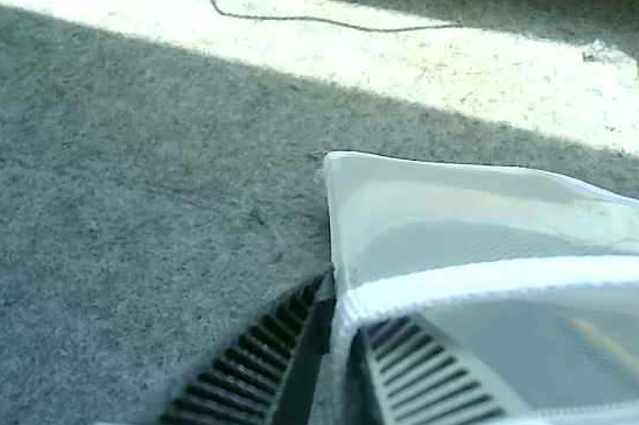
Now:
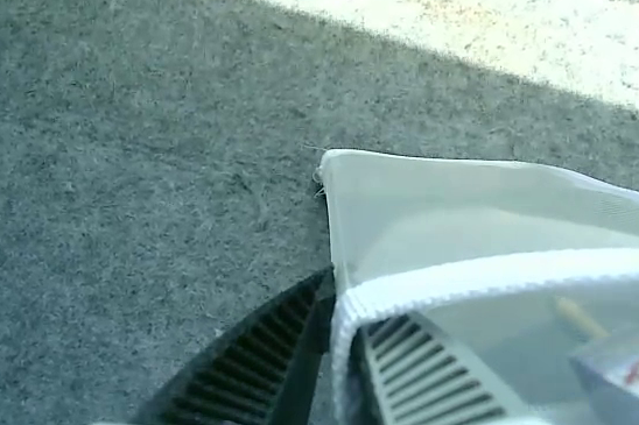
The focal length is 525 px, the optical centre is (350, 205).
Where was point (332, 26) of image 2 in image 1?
[342, 86]
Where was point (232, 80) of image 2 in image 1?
[252, 131]
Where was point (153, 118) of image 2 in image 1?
[178, 163]
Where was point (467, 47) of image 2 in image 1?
[462, 100]
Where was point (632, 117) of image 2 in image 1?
[619, 154]
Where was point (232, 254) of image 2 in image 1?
[247, 285]
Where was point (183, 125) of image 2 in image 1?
[205, 169]
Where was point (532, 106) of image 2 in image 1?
[526, 147]
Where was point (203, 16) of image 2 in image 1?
[228, 80]
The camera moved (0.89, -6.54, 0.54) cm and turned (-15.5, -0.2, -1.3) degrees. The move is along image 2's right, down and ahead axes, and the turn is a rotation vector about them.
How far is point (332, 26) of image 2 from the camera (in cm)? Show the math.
In image 1: (342, 86)
Lens distortion: small
Corrected for the turn = (342, 86) rotated by (15.5, 0.2, 1.3) degrees = (348, -77)
Shift in y = -77 - 26 = -103 px
Pixels from centre = -77 - 205 = -282 px
Depth = (focal length × move down - pixels from centre × move ahead) / shift = (525 × (-6.54) - (-282) × 0.54) / (-103) = (-3433.5 - (-152.28)) / (-103) = -3281.22 / (-103) = 31.9 cm
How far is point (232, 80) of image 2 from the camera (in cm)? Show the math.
In image 1: (252, 131)
Lens distortion: small
Corrected for the turn = (252, 131) rotated by (15.5, 0.2, 1.3) degrees = (250, -26)
Shift in y = -26 - 80 = -106 px
Pixels from centre = -26 - 205 = -231 px
Depth = (focal length × move down - pixels from centre × move ahead) / shift = (525 × (-6.54) - (-231) × 0.54) / (-106) = (-3433.5 - (-124.74)) / (-106) = -3308.76 / (-106) = 31.2 cm
